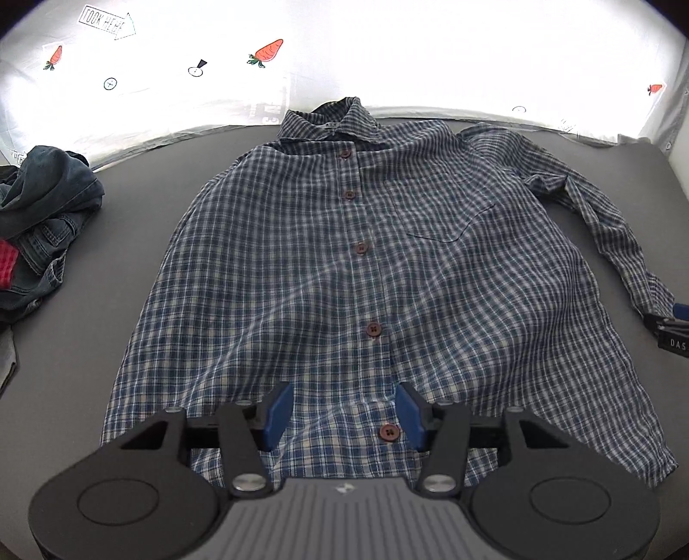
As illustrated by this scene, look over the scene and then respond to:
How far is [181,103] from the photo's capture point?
0.445 metres

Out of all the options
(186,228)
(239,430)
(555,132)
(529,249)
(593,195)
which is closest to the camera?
(239,430)

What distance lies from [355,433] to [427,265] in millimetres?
183

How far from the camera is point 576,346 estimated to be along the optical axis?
0.827 ft

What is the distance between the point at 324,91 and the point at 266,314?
0.419 metres

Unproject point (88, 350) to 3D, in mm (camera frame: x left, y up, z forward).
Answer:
(287, -46, 275)

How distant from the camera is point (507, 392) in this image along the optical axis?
230 millimetres

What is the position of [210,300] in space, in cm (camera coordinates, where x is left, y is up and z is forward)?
(10.8, 0.8, 24.8)

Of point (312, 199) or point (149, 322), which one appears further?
point (312, 199)

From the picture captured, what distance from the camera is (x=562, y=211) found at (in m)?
0.356

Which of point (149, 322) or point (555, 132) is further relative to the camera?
point (555, 132)

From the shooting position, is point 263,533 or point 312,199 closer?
point 263,533

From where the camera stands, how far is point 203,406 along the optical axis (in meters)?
0.189

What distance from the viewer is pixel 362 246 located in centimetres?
32.5

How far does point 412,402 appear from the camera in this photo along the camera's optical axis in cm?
11.0

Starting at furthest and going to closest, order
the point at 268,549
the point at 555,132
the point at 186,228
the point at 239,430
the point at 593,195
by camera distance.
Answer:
1. the point at 555,132
2. the point at 593,195
3. the point at 186,228
4. the point at 239,430
5. the point at 268,549

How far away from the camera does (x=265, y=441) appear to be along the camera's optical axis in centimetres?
8.8

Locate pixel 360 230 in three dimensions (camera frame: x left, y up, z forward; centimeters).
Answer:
(-1.8, 8.5, 33.8)

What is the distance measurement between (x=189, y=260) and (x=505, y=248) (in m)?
0.315

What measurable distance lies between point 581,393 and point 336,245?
0.284 metres

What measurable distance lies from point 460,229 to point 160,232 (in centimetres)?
37.3

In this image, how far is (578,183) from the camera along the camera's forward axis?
0.365 m

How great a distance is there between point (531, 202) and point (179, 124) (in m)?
0.615
